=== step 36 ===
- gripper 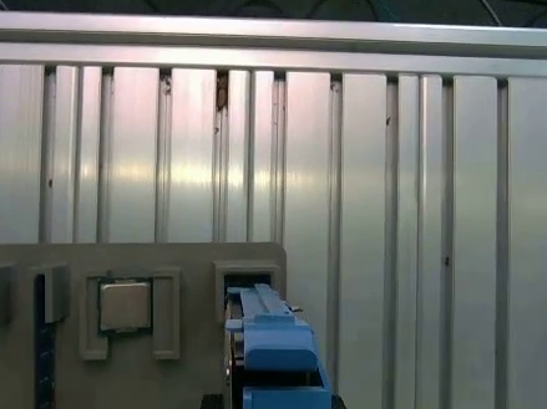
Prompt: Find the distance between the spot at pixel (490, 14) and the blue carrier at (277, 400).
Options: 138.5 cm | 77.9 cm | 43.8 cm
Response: 138.5 cm

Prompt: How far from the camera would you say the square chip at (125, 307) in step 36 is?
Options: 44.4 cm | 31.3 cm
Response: 31.3 cm

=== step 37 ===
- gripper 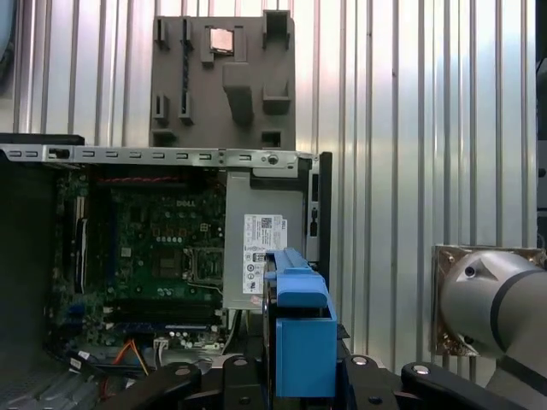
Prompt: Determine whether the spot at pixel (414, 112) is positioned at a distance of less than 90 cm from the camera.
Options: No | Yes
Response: Yes

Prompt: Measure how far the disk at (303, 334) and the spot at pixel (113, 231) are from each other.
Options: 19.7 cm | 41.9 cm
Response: 41.9 cm

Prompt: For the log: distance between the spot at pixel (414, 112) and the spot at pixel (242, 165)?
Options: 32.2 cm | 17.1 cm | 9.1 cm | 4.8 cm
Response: 32.2 cm

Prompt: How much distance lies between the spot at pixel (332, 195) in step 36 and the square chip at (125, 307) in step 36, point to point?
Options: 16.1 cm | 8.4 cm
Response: 16.1 cm

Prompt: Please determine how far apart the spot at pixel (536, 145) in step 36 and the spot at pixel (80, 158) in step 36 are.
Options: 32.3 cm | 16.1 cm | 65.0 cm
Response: 32.3 cm

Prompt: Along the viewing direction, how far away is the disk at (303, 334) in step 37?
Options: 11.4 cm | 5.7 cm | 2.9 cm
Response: 11.4 cm

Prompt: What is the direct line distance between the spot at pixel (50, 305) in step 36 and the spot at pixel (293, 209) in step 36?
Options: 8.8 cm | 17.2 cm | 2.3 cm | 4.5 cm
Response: 17.2 cm

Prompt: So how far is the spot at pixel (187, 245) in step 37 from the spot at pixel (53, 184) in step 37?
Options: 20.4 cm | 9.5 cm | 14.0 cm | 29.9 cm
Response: 20.4 cm

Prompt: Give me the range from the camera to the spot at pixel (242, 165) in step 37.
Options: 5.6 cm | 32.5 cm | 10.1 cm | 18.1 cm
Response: 32.5 cm

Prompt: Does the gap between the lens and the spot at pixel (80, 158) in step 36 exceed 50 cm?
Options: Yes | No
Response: No

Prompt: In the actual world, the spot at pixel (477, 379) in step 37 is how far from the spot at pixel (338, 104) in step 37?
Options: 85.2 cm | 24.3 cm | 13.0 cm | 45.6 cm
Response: 45.6 cm

